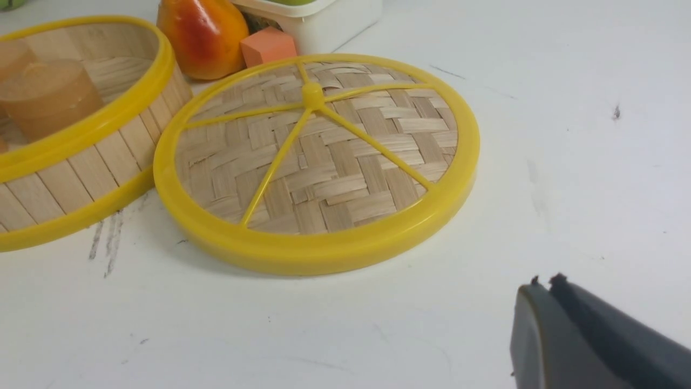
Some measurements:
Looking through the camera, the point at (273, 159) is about 30.2 centimeters away.
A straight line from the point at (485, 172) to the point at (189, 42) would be 27.6 centimeters long.
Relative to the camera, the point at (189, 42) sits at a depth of 42.5 centimeters.
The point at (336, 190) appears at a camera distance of 28.6 centimeters.
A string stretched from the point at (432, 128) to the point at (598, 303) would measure 22.8 centimeters.
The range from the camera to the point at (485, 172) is 32.5 centimeters.
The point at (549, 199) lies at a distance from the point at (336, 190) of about 13.0 centimeters.
